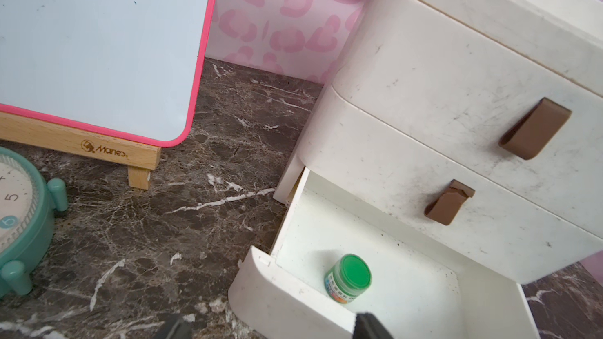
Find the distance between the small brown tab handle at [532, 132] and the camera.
18.5 centimeters.
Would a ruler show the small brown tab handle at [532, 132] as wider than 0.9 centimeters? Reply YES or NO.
YES.
